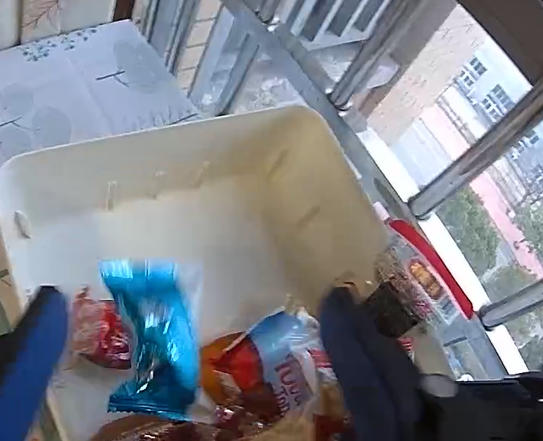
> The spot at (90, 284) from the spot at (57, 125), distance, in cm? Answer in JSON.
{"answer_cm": 14.7}
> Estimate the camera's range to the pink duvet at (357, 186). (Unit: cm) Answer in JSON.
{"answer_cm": null}
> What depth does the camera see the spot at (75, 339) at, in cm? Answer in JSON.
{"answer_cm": 26.5}
